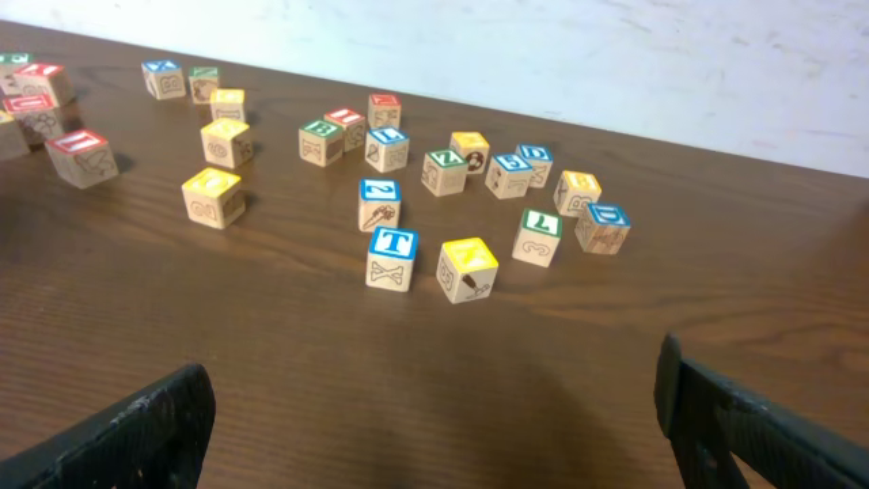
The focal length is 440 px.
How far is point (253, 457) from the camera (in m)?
0.204
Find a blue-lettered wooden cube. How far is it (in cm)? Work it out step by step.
Position in the image: (390, 250)
Endpoints: (385, 289), (396, 228)
Size in the image = sqrt((396 - 385)**2 + (289 - 228)**2) = 62 px
Real size ~ 4.1 cm
Depth = focal length * real size / size in the image = 440 * 4.1 / 62 = 29.1 cm
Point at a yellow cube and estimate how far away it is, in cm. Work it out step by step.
Position in the image: (212, 196)
Endpoints: (208, 168), (219, 227)
Size in the image = sqrt((219 - 208)**2 + (227 - 168)**2) = 60 px
Real size ~ 4.4 cm
Depth = focal length * real size / size in the image = 440 * 4.4 / 60 = 32.3 cm
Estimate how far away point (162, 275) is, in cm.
28.2
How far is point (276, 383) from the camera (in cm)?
23.4
